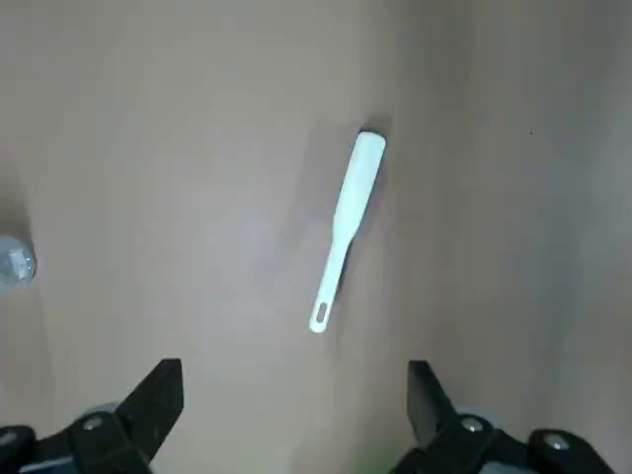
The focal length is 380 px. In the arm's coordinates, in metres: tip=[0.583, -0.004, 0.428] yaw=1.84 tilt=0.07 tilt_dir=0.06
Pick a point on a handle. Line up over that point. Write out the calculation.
Handle: at (319, 320)
Spot straight below the gripper: (320, 221)
Offset right in the image: about -0.001 m
Offset up in the image: about -0.131 m
Image right, in the arm's axes = (cos(yaw), sin(yaw)) = (cos(1.84), sin(1.84)) = (-0.266, 0.964)
Image up, in the arm's axes = (-sin(yaw), cos(yaw)) = (-0.964, -0.266)
Move = offset right * image right + offset up * image up = -0.001 * (-0.266, 0.964) + (-0.131) * (-0.964, -0.266) = (0.127, 0.034) m
New position = tip + move = (0.583, -0.004) + (0.127, 0.034) = (0.710, 0.030) m
Length of the move = sqrt(0.127^2 + 0.034^2) = 0.131 m
Lined up already (within 0.02 m)? 0.131 >= 0.02, so no
